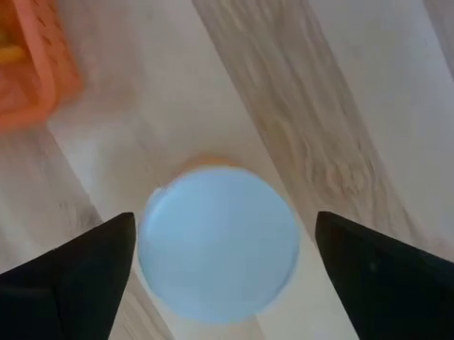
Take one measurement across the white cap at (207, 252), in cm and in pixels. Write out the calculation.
Actual size ≈ 4.4 cm
Opposite edges: (162, 302), (269, 185)
Size in pixels = √((269 − 162)² + (302 − 185)²) = 159 px
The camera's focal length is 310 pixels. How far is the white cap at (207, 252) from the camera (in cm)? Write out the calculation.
Distance from the camera = focal length × actual size ÷ size in pixels = 310 × 4.4 ÷ 159 = 8.6 cm
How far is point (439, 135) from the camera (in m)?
0.14
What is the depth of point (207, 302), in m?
0.09
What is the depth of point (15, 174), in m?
0.15
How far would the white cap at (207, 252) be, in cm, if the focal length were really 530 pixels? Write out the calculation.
Distance from the camera = focal length × actual size ÷ size in pixels = 530 × 4.4 ÷ 159 = 14.7 cm
